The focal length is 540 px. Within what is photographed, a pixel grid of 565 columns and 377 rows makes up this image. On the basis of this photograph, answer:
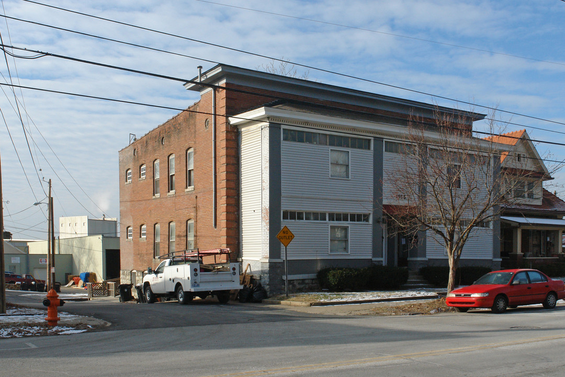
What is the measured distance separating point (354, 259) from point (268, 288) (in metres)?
4.62

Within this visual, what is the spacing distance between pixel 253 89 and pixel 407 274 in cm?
1085

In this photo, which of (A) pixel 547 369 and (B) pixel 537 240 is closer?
(A) pixel 547 369

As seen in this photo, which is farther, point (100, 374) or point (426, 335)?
point (426, 335)

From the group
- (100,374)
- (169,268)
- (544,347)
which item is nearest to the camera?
(100,374)

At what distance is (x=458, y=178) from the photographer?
19062mm

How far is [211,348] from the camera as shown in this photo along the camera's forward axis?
33.2 feet

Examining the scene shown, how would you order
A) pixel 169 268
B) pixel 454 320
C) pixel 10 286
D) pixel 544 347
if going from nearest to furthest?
pixel 544 347
pixel 454 320
pixel 169 268
pixel 10 286

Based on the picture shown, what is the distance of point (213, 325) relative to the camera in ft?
45.3

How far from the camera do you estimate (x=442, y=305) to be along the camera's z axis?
18078 mm

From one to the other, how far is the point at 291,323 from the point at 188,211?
1460cm

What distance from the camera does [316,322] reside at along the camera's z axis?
1420 cm

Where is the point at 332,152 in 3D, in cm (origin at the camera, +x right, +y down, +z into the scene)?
(223, -162, 2397)

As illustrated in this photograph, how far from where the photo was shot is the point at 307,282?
22.8 m

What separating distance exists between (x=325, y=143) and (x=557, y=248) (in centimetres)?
2108

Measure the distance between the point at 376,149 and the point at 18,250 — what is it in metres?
42.4

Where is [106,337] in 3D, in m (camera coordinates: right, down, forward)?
(-3.83, 3.26, 11.73)

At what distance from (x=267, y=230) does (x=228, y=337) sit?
10606mm

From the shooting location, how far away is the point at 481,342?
1065 cm

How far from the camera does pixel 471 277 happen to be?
25.8m

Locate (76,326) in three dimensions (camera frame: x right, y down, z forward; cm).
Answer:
(-512, 343, 1334)

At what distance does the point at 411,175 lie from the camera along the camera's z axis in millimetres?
21438
